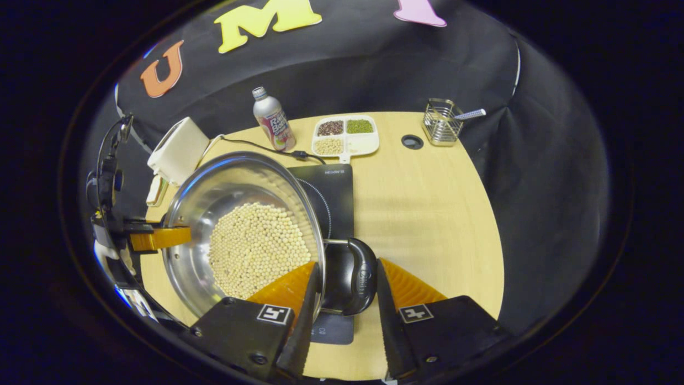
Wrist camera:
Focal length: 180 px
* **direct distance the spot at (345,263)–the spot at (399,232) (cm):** 11.8
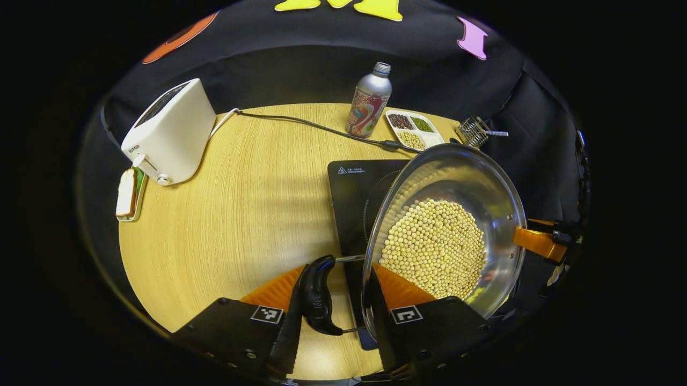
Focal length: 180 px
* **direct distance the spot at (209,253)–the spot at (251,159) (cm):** 20.2
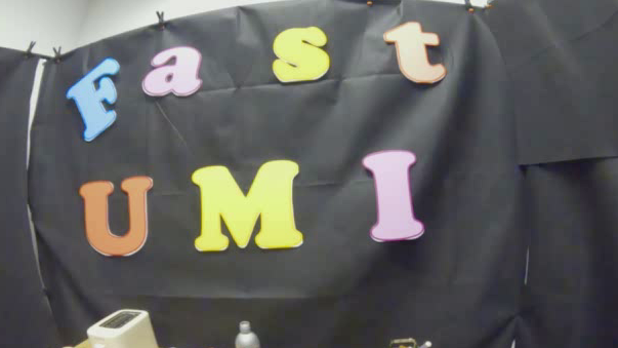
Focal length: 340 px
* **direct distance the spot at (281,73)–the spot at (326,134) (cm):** 31.7
